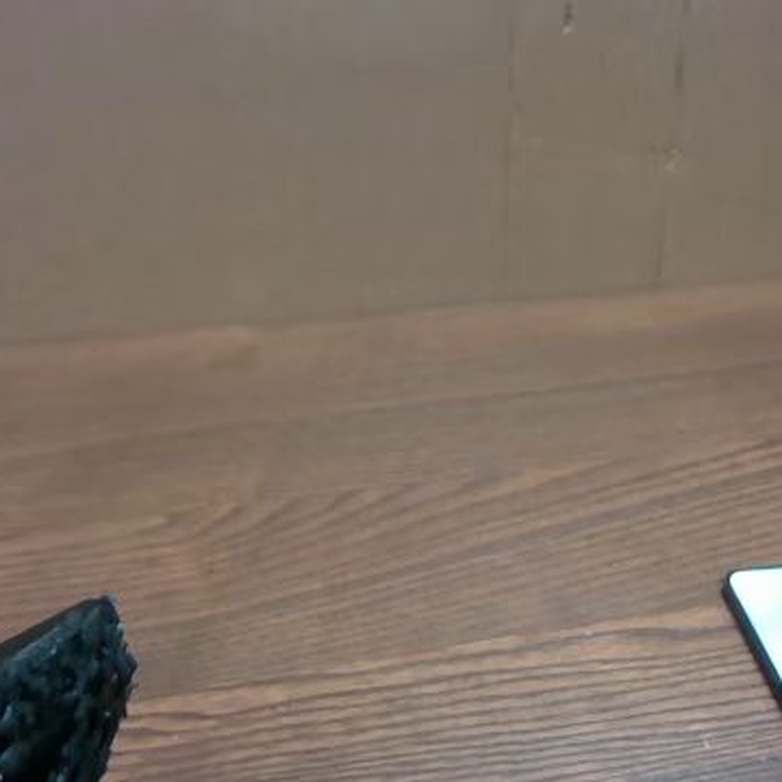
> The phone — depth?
about 31.7 cm
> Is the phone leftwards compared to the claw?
no
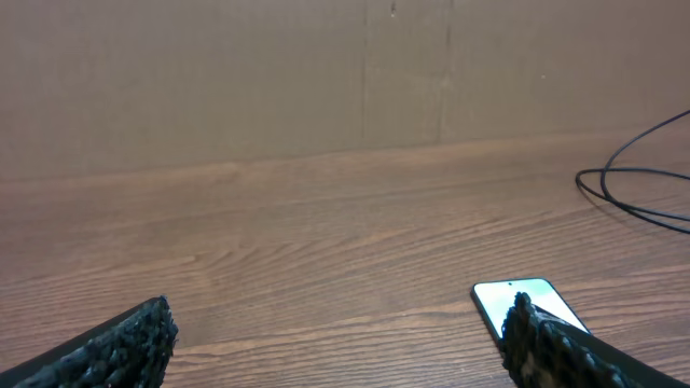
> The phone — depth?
about 32.0 cm
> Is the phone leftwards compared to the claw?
no
